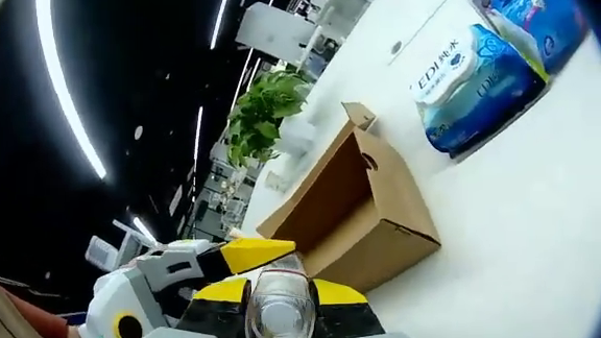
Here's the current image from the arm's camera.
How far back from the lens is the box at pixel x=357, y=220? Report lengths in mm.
330
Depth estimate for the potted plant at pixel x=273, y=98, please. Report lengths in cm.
67.9
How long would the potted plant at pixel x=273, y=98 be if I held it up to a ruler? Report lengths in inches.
14.9
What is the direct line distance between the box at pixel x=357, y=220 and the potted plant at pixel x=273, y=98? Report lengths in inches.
19.6
